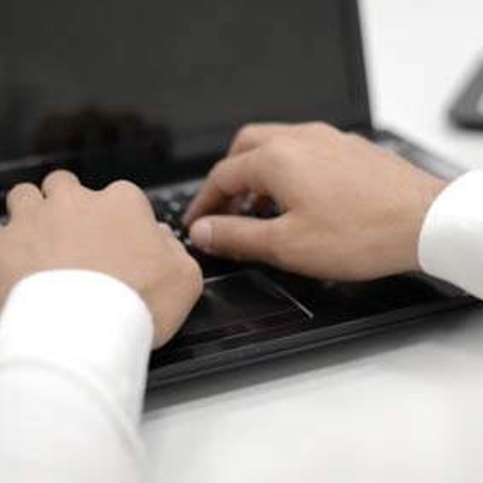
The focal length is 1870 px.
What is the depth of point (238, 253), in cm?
133.7
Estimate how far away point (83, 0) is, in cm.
147.5
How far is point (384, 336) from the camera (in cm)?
128.5
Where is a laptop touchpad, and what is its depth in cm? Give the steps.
Position in the image: (238, 308)
Edge pixels: (171, 342), (289, 296)
Span in the image = sqrt((289 - 171)**2 + (342 - 296)**2) = 127 px
Real span ~ 8.8 cm
Depth = focal length * real span / span in the image = 1870 * 8.8 / 127 = 129.6 cm
